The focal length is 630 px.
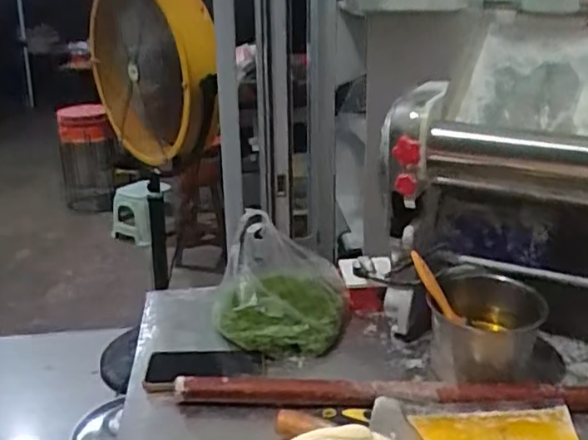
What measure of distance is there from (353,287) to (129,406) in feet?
1.242

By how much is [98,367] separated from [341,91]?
1.269m

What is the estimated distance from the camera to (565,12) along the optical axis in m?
0.980

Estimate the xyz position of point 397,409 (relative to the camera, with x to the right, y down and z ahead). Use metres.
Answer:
(0.125, 0.229, 0.754)

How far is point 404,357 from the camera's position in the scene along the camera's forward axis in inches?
36.00

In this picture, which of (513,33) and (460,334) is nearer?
(460,334)

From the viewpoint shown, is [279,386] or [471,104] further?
[471,104]

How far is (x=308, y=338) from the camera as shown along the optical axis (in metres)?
0.898

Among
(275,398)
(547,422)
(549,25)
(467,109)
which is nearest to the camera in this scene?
(547,422)

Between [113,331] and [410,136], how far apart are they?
6.056 ft

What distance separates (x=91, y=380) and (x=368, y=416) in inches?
66.20

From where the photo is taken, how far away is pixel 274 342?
90.4 cm

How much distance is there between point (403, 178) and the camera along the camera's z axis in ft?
2.646

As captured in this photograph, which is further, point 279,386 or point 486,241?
point 486,241

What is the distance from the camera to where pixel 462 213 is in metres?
0.953

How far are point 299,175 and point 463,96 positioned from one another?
203.3 centimetres

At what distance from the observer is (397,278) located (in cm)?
92.0

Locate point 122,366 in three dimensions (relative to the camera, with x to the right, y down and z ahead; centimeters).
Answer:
(-59.8, 51.4, 225.2)

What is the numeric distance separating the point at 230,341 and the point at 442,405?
0.323 m

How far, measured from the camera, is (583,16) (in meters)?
0.981

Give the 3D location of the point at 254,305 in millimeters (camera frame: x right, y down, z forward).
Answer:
(-57, 125, 930)

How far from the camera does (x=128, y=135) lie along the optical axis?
213.7 cm

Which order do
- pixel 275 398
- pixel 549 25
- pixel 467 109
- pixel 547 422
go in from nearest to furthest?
pixel 547 422 → pixel 275 398 → pixel 467 109 → pixel 549 25
